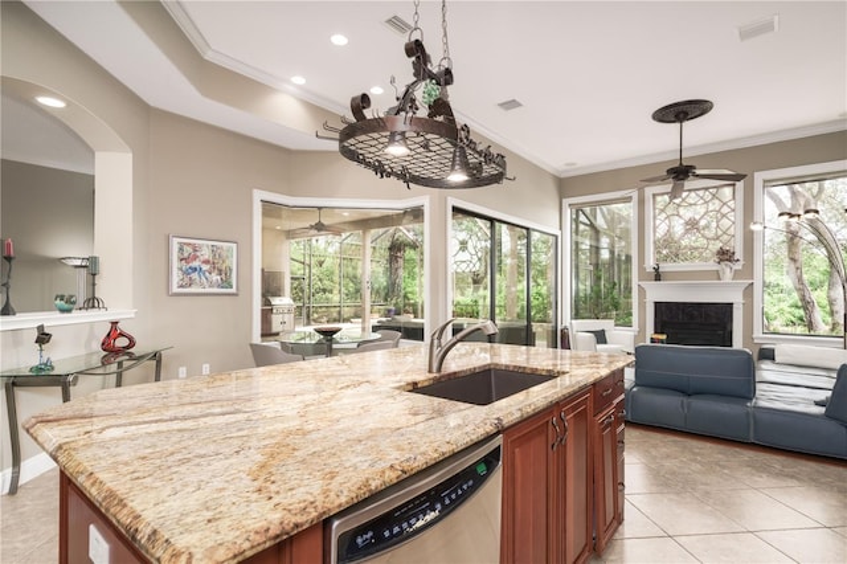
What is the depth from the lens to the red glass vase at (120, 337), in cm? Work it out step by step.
Edges: (100, 342), (136, 342)
Actual size parallel to the image plane ≈ 27.1 cm
Size in pixels = 136 − 100 = 36 px
Focal length ≈ 440 px
Distance from the camera = focal length × actual size / size in pixels = 440 × 27.1 / 36 = 331.2 cm
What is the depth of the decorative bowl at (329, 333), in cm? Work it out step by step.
Edges: (313, 330), (342, 329)
Actual size parallel to the image plane ≈ 26.5 cm
Size in pixels = √((342 − 313)² + (330 − 329)²) = 29 px
Distance from the camera = focal length × actual size / size in pixels = 440 × 26.5 / 29 = 402.1 cm
